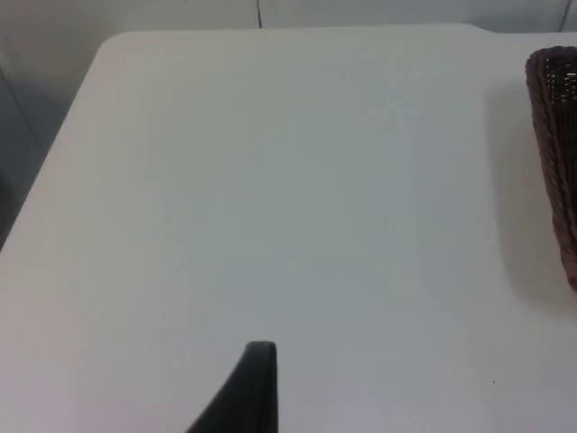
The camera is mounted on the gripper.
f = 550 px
Depth check: which is nearer the camera, pixel (132, 114) or pixel (89, 307)?
=> Should be pixel (89, 307).
Depth of pixel (511, 105) from the viewer?
=> About 616 mm from the camera.
Which one's further back, pixel (164, 152) or pixel (167, 244)?
=> pixel (164, 152)
Based on this photo, what's the distance between pixel (526, 337) and pixel (511, 105)?
=> Around 291 mm.
For pixel (526, 337) and pixel (345, 130), whose distance to the camera is larger?
=> Looks like pixel (345, 130).
